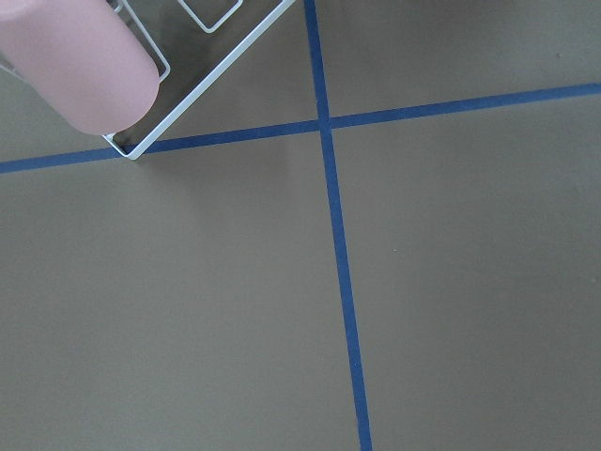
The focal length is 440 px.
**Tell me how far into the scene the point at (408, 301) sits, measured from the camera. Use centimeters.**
Its depth is about 36.8 cm.

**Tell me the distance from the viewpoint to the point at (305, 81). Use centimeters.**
That's 38.0 cm.

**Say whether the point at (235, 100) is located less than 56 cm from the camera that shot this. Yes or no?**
Yes

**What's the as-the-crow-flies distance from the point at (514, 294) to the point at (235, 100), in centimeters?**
Around 28.9 cm, point to point.

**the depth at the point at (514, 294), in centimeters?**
I'd say 36.5 cm.

